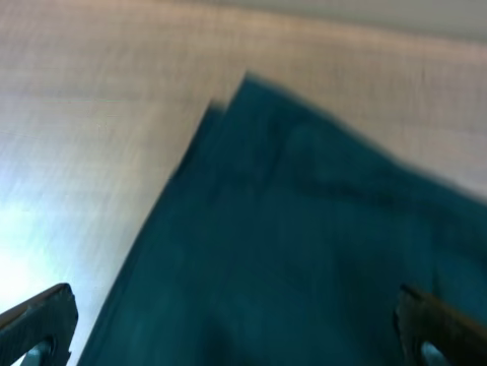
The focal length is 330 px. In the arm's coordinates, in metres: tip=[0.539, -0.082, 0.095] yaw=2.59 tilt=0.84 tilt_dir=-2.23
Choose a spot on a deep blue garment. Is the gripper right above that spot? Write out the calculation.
Deep blue garment: at (294, 225)
Going straight down, the gripper lands at: (214, 307)
Offset right in the picture ≈ 0.052 m
Offset up in the picture ≈ 0.051 m
Picture right, in the arm's axes = (cos(yaw), sin(yaw)) = (cos(2.59), sin(2.59)) = (-0.852, 0.524)
Picture up, in the arm's axes = (-sin(yaw), cos(yaw)) = (-0.524, -0.852)
Move = offset right * picture right + offset up * picture up = 0.052 * (-0.852, 0.524) + 0.051 * (-0.524, -0.852) = (-0.071, -0.016) m
Target = tip + move = (0.539, -0.082) + (-0.071, -0.016) = (0.468, -0.098) m
Distance to move = sqrt((-0.071)^2 + (-0.016)^2) = 0.073 m
Lined up (within 0.02 m)? 0.073 >= 0.02, so no
